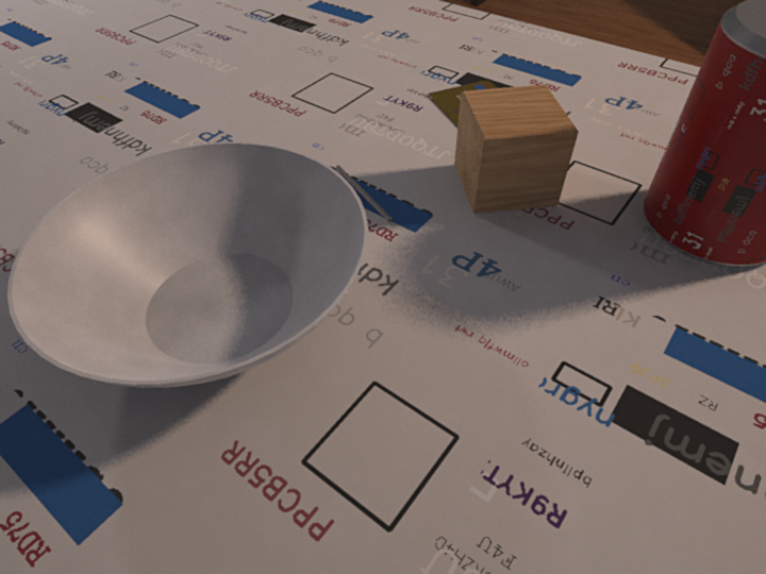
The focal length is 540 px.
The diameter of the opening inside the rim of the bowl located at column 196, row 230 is 147 mm.
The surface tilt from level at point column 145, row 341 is 41 deg.
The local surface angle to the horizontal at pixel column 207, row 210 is 46 deg.
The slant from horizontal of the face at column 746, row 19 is 1 deg.
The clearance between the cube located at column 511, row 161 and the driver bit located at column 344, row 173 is 47 mm.
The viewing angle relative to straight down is 43 deg.
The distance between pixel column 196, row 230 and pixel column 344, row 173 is 99 mm.
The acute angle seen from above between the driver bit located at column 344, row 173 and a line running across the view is 58 deg.
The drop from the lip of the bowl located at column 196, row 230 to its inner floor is 45 mm.
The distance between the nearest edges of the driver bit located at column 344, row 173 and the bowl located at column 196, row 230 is 48 mm.
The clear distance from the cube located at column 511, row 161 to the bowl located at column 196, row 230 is 75 mm.
